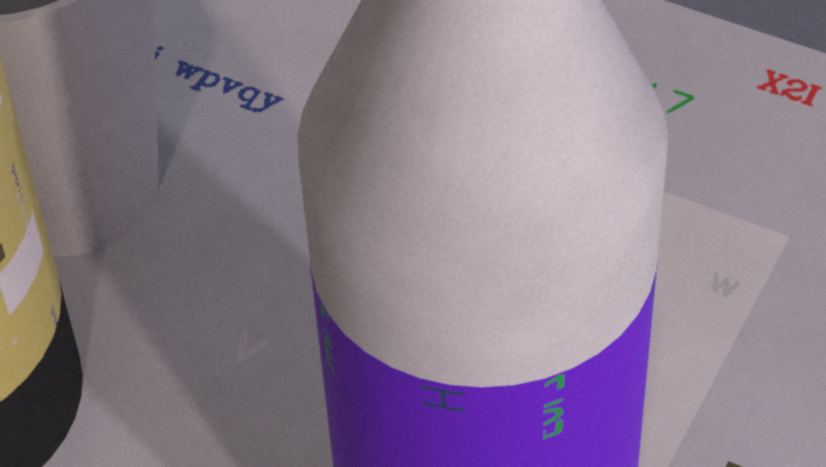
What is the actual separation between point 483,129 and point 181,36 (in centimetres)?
34.1

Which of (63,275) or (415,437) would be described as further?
(63,275)

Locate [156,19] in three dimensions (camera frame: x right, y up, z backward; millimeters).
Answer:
(-89, 75, -710)

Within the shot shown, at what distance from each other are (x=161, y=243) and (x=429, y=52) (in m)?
0.284

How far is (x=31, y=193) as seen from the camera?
544 mm

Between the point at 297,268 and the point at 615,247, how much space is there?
9.70 inches

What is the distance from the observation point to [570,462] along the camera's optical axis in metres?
0.451

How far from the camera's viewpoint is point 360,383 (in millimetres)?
440

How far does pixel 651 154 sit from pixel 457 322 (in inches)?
2.01

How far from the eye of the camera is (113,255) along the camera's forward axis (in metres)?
0.642

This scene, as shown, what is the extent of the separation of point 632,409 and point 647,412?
0.138 meters

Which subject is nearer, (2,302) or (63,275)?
(2,302)

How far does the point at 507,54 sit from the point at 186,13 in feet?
1.164

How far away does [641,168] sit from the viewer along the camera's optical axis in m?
0.402

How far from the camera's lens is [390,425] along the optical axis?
443 mm

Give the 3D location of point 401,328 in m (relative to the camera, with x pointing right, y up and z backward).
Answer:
(-0.002, -0.019, -0.413)

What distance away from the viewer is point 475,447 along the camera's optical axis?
0.438 m

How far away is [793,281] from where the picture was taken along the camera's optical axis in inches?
24.66

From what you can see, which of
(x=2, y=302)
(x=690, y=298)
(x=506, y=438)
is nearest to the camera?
(x=506, y=438)

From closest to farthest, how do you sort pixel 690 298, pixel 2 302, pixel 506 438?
1. pixel 506 438
2. pixel 2 302
3. pixel 690 298

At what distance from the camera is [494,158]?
38.2 cm

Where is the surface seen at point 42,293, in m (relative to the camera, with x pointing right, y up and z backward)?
(-0.102, -0.016, -0.558)

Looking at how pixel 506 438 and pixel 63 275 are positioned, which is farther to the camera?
pixel 63 275
